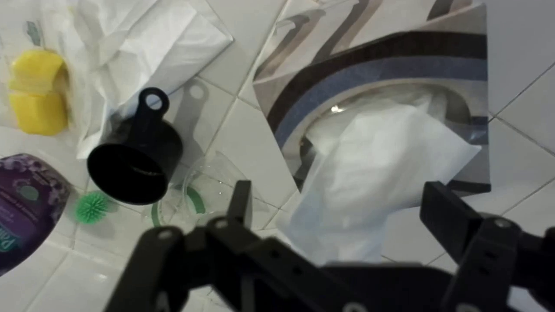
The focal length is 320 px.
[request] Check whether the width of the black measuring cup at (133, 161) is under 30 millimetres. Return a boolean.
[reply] false
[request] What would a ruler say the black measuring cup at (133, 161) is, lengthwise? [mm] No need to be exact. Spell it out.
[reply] ninety-five millimetres
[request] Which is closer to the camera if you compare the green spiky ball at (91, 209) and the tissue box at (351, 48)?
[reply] the tissue box
